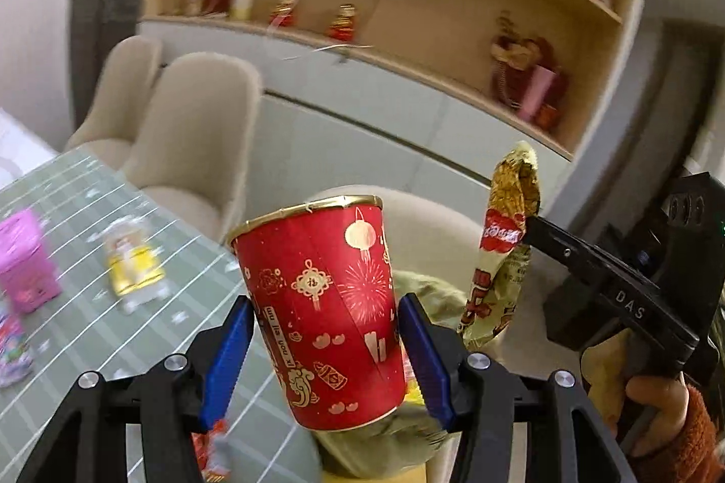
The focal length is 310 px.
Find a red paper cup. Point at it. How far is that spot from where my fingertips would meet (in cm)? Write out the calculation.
Where the fingertips would meet: at (323, 307), depth ≈ 13.1 cm
Red paper cup: at (315, 263), depth ≈ 9.8 cm
Forward = object depth - fingertip depth = 9.8 - 13.1 = -3.3 cm
Right of the fingertips ≈ -0.3 cm
Down from the fingertips ≈ -2.3 cm
Straight-line distance = sqrt(forward^2 + right^2 + down^2) = sqrt((-3.3)^2 + (-0.3)^2 + (-2.3)^2) = 4.0 cm
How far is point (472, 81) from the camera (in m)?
0.925
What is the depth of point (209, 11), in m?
1.047
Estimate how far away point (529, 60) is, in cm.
75.2
